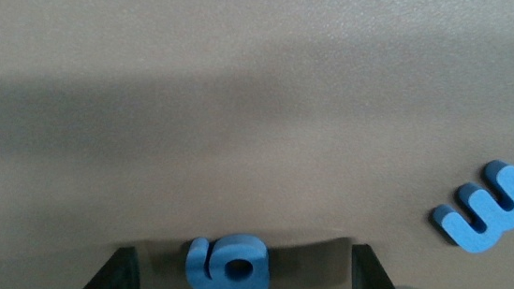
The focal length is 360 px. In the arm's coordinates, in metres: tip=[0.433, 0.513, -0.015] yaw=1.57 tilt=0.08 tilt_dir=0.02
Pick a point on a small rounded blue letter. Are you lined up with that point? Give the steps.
Small rounded blue letter: at (228, 268)
Going straight down, the gripper lands at: (245, 251)
Error right in the image ≈ -0.006 m
Error up in the image ≈ 0.003 m
Image right, in the arm's axes = (cos(yaw), sin(yaw)) = (cos(1.57), sin(1.57)) = (0.001, 1.000)
Image up, in the arm's axes = (-sin(yaw), cos(yaw)) = (-1.000, 0.001)
Move = error right × image right + error up × image up = -0.006 × (0.001, 1.000) + 0.003 × (-1.000, 0.001) = (-0.003, -0.006) m
New position = tip + move = (0.433, 0.513) + (-0.003, -0.006) = (0.430, 0.507) m
Distance to move = √((-0.003)² + (-0.006)²) = 0.007 m
Lined up (within 0.02 m)? 0.007 < 0.02, so yes
